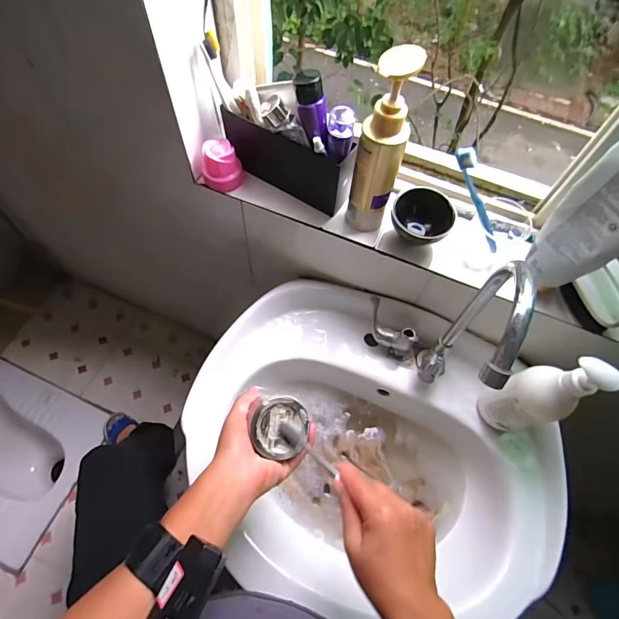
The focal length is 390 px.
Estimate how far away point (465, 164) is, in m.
0.46
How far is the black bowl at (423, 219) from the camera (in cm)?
53.2
